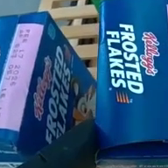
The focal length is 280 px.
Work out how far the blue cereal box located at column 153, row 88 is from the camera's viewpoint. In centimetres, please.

9.6

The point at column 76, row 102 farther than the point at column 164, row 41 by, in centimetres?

6.8

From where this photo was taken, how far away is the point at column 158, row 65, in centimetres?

10.0

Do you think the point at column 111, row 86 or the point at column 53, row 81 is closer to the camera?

point at column 111, row 86

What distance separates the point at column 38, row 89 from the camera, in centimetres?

13.5

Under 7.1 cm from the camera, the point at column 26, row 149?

nope

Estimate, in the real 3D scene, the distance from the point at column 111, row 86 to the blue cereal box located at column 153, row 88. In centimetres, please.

1.5

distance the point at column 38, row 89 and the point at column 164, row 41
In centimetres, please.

6.2

